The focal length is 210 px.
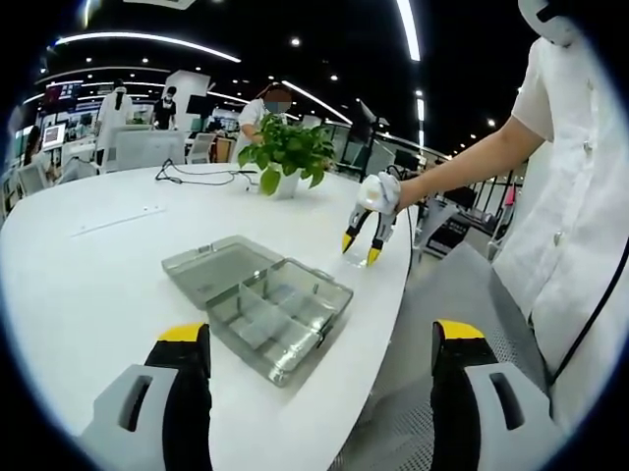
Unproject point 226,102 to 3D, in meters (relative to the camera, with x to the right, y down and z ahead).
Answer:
(-2.421, -3.471, 4.236)

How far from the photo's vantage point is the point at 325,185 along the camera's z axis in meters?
1.268

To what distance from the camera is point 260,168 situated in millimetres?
677

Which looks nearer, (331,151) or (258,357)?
(258,357)

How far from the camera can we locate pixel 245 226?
0.482 metres

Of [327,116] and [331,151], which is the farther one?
[327,116]

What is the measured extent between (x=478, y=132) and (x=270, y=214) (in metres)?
5.377

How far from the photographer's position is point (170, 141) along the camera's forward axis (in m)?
0.883

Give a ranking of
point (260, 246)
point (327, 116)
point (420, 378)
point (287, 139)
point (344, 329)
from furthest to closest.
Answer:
1. point (327, 116)
2. point (287, 139)
3. point (260, 246)
4. point (344, 329)
5. point (420, 378)

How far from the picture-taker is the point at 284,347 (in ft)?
0.700

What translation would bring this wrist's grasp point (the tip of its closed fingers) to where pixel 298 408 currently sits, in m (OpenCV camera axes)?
(-0.024, 0.113, 0.034)

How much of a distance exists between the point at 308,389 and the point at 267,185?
2.046 feet

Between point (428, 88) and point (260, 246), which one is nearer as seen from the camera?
point (260, 246)

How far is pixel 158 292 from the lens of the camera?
8.59 inches

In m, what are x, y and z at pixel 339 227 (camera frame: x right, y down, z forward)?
(0.065, -0.023, 0.645)

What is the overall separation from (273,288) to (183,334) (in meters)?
0.233

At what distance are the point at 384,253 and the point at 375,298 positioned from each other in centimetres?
22.0

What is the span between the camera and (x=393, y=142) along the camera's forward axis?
5.021 m

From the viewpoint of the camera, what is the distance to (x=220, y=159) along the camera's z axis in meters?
3.952

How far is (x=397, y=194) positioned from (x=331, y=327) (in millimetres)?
252

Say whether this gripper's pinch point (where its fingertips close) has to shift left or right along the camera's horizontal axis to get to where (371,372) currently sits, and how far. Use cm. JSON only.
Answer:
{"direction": "right", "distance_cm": 6.2}

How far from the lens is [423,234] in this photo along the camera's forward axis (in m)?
1.400

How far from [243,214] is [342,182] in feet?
4.031

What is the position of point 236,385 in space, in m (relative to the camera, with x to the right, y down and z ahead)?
(-0.083, 0.151, 0.155)

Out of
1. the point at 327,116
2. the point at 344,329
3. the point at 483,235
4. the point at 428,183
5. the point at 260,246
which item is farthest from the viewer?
the point at 327,116

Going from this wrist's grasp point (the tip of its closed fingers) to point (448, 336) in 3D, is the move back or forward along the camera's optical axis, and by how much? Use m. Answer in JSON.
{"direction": "back", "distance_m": 0.037}

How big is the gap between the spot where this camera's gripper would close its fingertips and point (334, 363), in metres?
0.138
